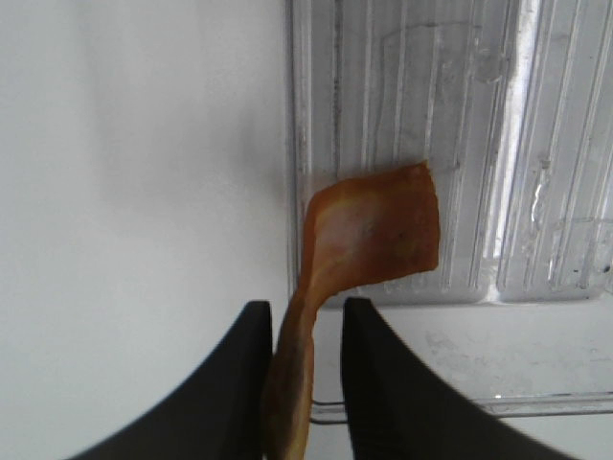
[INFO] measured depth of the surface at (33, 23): 5.8 inches.
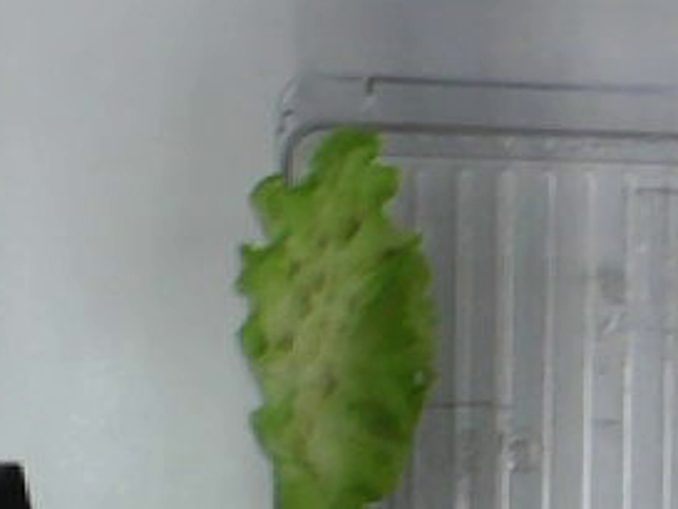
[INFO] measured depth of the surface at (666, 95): 12.8 inches.
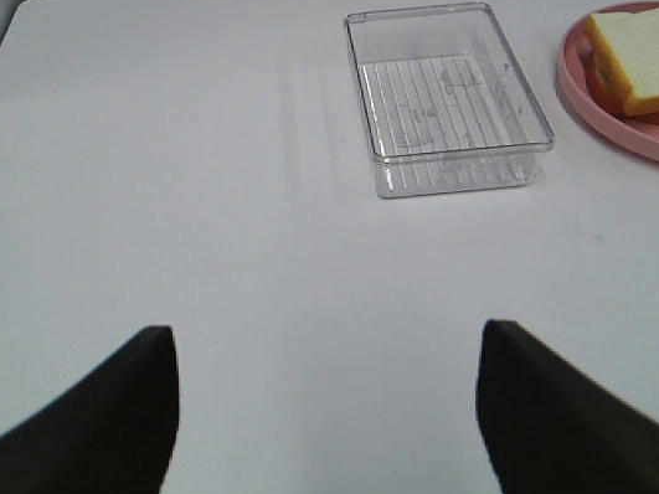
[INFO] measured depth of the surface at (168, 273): 17.2 inches.
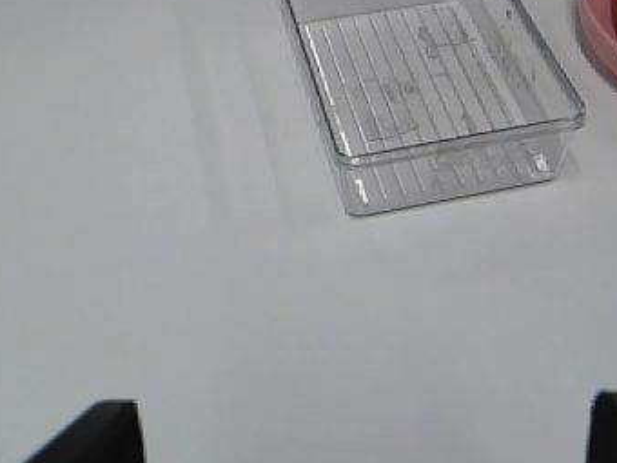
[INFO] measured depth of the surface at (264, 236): 18.6 inches.
